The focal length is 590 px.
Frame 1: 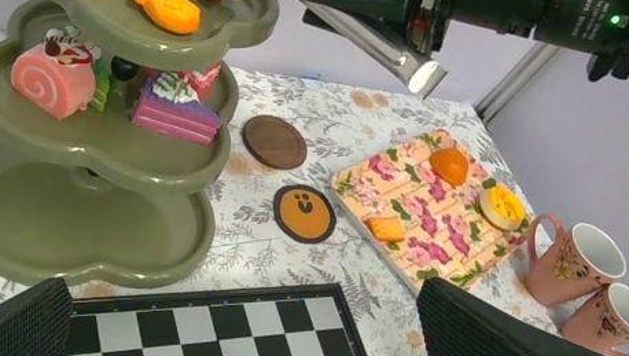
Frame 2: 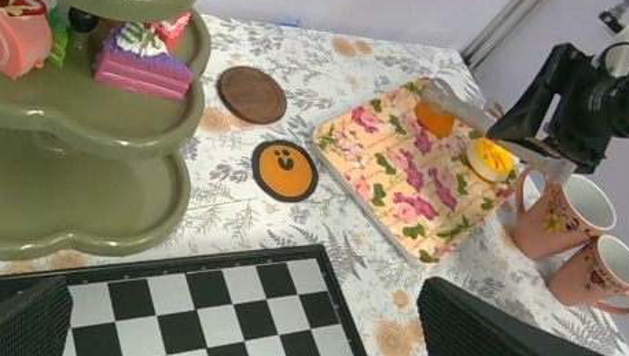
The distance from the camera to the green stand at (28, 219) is 0.485m.
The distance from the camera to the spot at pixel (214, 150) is 0.645m.
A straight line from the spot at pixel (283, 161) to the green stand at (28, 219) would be 0.293m long.
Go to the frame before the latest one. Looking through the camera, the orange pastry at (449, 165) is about 0.886m away.
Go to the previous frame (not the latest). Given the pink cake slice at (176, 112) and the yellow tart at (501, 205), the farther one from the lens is the yellow tart.
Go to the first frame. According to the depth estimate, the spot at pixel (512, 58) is 1.028m from the camera.
